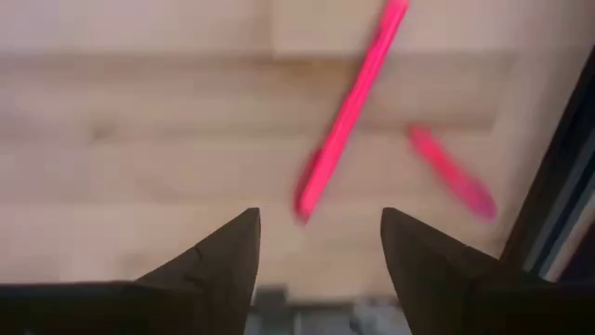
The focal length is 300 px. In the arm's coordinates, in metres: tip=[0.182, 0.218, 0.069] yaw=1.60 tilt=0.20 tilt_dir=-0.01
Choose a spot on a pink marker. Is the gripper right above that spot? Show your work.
Pink marker: pixel (466, 186)
Where the gripper would land: (314, 130)
Error right in the image ≈ 0.096 m
Error up in the image ≈ -0.035 m
Image right, in the arm's axes = (cos(yaw), sin(yaw)) = (cos(1.60), sin(1.60)) = (-0.029, 1.000)
Image up, in the arm's axes = (-sin(yaw), cos(yaw)) = (-1.000, -0.029)
Move = error right * image right + error up * image up = 0.096 * (-0.029, 1.000) + (-0.035) * (-1.000, -0.029) = (0.032, 0.097) m
New position = tip + move = (0.182, 0.218) + (0.032, 0.097) = (0.214, 0.315) m
Length of the move = sqrt(0.032^2 + 0.097^2) = 0.102 m
Lined up (within 0.02 m)? 0.102 >= 0.02, so no
